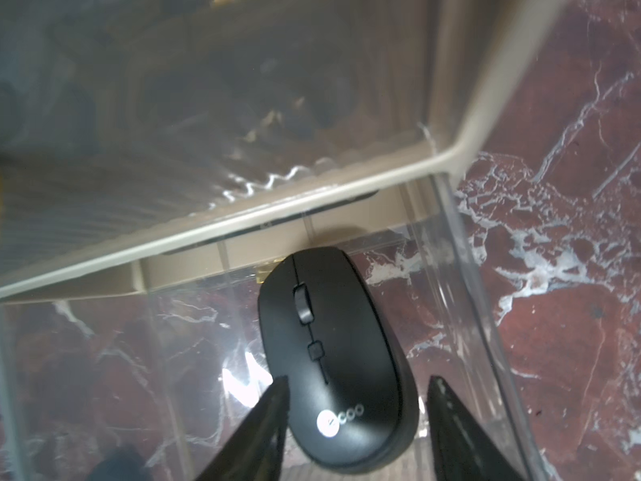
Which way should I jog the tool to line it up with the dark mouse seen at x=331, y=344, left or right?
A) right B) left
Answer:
B)
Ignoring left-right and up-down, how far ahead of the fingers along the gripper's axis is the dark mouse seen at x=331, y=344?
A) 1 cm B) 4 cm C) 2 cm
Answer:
C)
